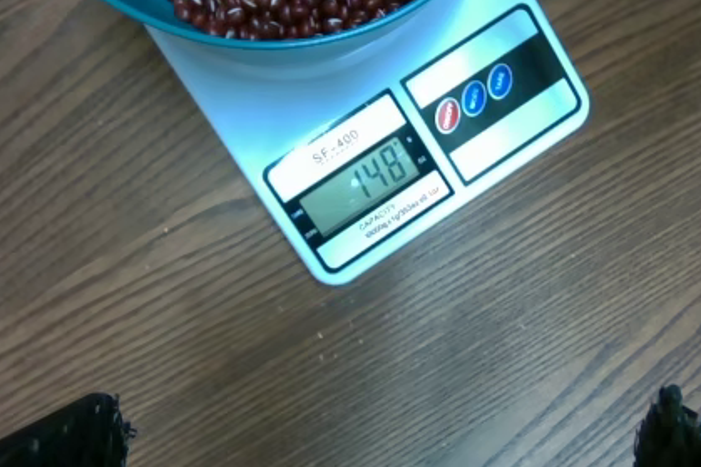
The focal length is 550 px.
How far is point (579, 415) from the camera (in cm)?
27.1
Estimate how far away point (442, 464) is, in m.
0.266
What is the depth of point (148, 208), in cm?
25.7
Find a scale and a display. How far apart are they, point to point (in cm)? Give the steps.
Scale: at (375, 134), depth ≈ 24.3 cm
Display: at (382, 171), depth ≈ 24.7 cm
Offset in the image plane ≈ 1.6 cm
Depth offset = 24.7 - 24.3 = 0.4 cm
Total distance = √(offset in the image plane² + depth offset²) = √(1.6² + 0.4²) = 1.6 cm
